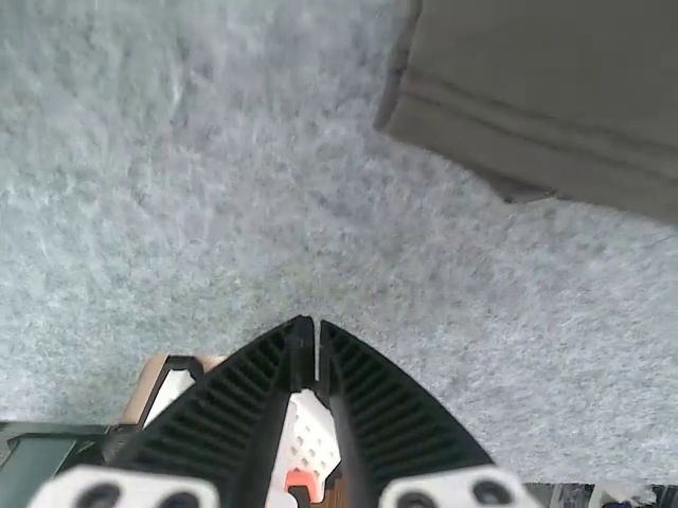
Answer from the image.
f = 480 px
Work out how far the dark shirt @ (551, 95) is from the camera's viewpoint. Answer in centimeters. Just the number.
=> 13.1
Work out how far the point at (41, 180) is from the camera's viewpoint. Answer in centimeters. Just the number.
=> 20.0
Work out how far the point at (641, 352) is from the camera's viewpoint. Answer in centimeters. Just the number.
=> 23.0
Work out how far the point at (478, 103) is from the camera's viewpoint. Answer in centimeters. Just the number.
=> 13.0
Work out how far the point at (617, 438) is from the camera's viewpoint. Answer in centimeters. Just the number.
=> 25.8
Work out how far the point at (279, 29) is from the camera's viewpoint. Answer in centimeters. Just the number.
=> 16.9
